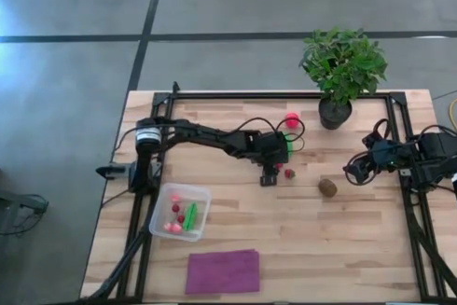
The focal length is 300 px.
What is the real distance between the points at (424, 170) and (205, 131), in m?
0.653
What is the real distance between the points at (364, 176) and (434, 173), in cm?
25.6
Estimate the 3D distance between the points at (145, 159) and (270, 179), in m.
0.377
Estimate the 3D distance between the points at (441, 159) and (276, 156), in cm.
45.7
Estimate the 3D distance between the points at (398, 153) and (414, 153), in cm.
4.9
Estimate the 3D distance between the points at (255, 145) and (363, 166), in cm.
30.7
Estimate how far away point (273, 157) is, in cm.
94.4
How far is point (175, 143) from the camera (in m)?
0.731
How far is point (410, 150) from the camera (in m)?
0.717
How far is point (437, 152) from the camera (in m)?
0.691
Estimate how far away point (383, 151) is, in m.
0.714
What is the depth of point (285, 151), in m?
0.945
